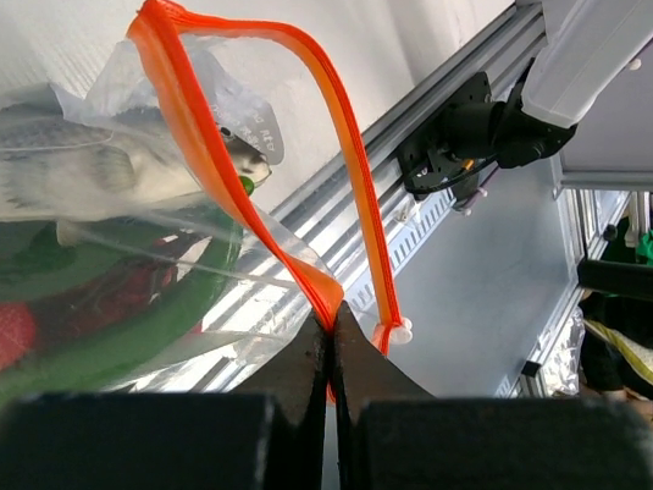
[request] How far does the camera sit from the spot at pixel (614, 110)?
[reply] 73 cm
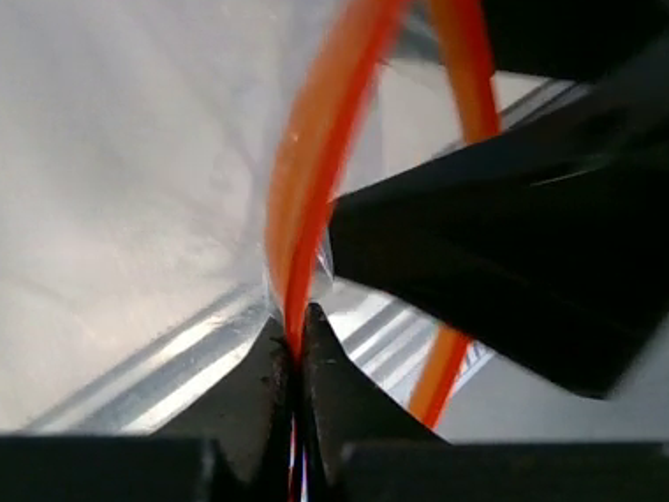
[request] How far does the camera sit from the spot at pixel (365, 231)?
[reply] 14 cm
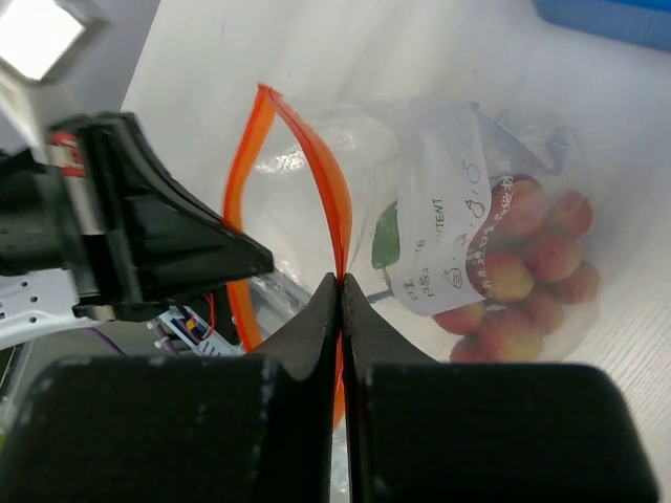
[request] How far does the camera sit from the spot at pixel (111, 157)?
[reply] 20 cm
